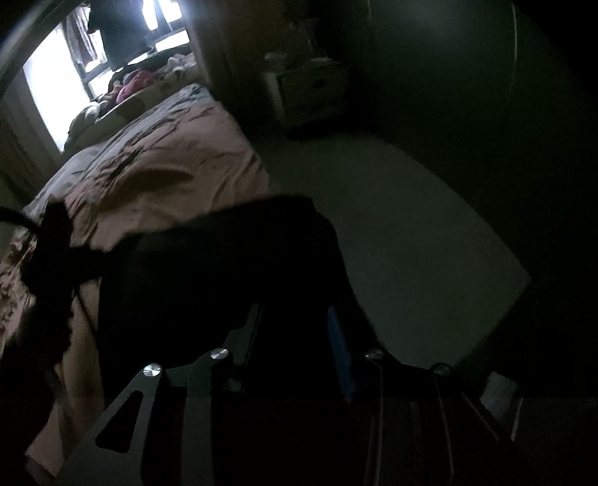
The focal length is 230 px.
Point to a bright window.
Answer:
(48, 86)

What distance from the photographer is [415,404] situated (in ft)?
0.188

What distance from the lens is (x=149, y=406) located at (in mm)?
52

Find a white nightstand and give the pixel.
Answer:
[311, 90]

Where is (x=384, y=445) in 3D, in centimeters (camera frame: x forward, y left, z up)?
(4.3, -2.4, -5.0)

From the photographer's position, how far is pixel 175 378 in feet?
0.229

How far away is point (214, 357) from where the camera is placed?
3.18 inches

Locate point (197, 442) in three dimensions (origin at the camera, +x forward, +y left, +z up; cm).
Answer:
(4.4, 2.5, -5.0)

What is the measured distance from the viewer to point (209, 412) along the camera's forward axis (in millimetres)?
55

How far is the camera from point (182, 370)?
0.242 ft

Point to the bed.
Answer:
(168, 161)

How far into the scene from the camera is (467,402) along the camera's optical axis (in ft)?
0.169

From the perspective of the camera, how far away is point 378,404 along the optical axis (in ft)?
0.197

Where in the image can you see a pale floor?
(391,224)
